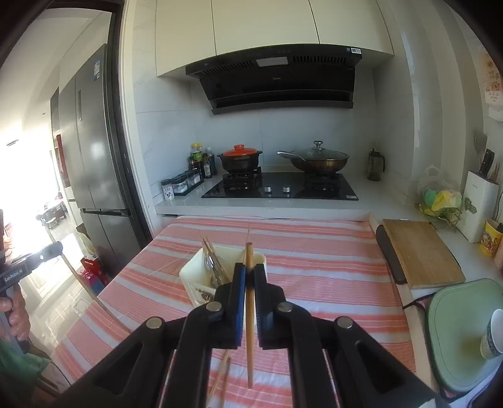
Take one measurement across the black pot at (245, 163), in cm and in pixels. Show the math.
Real size ≈ 20.0 cm
Edges: (221, 164), (258, 160)
Size in pixels = √((258 - 221)² + (164 - 160)²) = 37 px
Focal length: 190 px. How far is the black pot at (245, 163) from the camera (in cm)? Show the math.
Distance from the camera = focal length × real size / size in pixels = 190 × 20.0 / 37 = 102.7 cm
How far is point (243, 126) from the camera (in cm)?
120.0
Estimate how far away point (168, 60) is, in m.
0.737
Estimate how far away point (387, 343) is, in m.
0.260
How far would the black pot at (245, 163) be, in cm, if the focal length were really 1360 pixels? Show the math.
Distance from the camera = focal length × real size / size in pixels = 1360 × 20.0 / 37 = 735.1 cm
